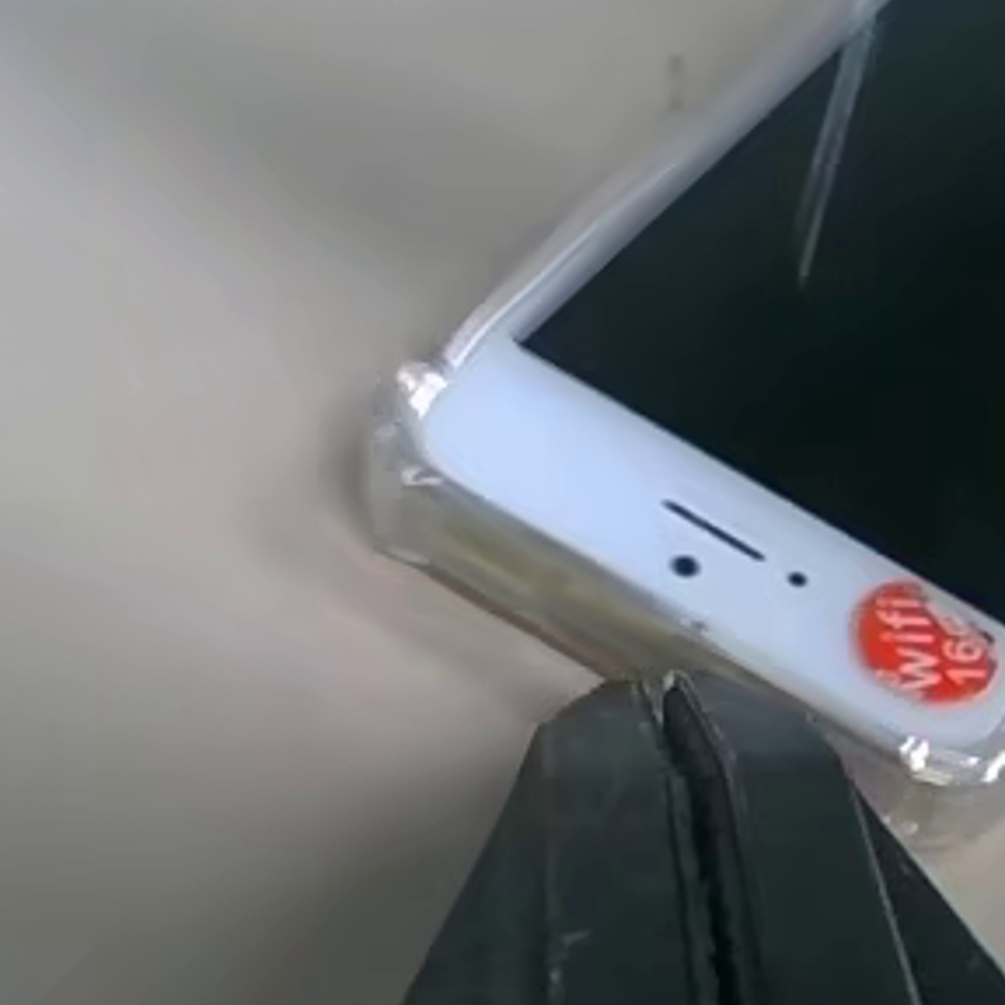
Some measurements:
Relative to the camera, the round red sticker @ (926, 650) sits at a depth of 11 cm.
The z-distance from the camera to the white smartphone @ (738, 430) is 12 cm.
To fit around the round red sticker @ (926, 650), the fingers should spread 1 cm.
